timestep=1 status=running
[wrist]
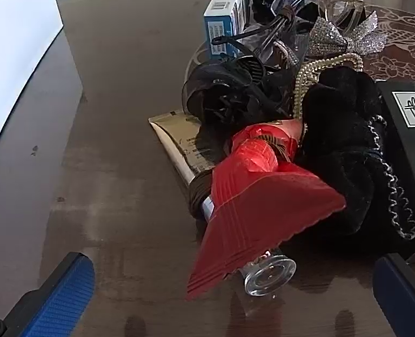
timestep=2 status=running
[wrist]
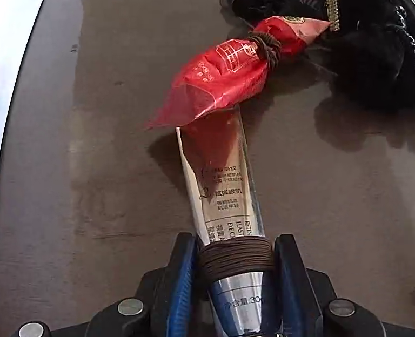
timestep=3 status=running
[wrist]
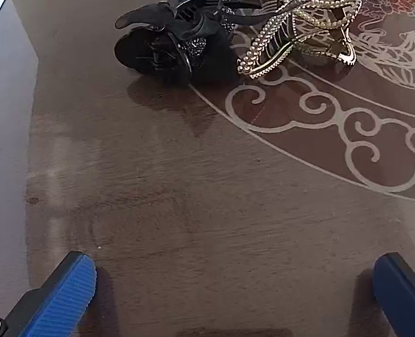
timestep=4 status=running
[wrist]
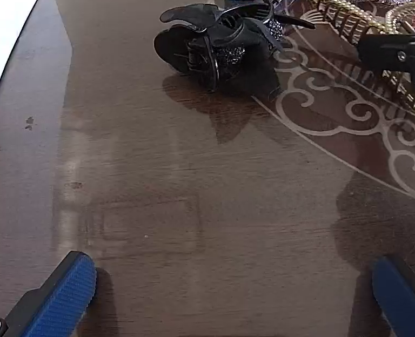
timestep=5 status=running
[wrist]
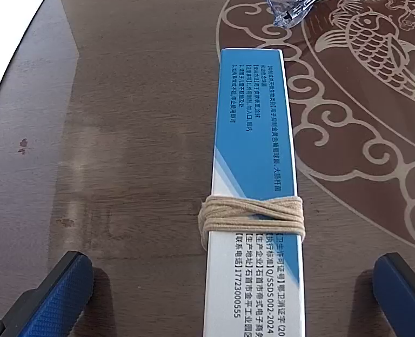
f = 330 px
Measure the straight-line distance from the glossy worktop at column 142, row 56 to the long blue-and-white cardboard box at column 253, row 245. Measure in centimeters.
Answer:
14.8
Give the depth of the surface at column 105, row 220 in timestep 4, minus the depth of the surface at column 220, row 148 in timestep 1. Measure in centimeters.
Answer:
-6.2
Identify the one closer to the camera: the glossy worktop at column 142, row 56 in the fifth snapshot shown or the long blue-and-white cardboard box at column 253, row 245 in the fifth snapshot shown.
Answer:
long blue-and-white cardboard box
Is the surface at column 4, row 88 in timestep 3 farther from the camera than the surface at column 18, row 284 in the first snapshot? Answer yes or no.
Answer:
yes
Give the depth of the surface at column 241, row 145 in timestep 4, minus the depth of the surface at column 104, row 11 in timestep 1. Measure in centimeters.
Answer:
-24.3
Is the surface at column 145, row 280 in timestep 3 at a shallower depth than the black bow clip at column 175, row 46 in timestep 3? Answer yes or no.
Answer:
yes
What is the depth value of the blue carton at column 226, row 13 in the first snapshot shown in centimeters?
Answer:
23.6
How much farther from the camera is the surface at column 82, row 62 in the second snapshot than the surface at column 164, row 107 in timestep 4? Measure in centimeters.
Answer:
3.8
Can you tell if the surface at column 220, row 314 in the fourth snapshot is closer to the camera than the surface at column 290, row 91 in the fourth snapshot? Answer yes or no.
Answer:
yes
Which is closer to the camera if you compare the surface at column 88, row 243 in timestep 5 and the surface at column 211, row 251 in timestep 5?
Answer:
surface at column 211, row 251 in timestep 5
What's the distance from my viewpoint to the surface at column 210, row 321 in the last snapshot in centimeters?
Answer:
6.7
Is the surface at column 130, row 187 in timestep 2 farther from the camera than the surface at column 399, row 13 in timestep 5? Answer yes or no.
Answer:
no
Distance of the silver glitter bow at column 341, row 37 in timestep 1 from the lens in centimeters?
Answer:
23.8
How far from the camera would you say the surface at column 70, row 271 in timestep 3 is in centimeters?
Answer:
9.8
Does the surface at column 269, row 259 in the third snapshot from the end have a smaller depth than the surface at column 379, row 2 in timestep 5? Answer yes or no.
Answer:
yes
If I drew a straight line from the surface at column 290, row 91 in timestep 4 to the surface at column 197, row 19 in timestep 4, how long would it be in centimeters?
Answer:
6.0
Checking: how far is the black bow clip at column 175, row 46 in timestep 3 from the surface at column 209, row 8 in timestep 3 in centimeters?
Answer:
3.8
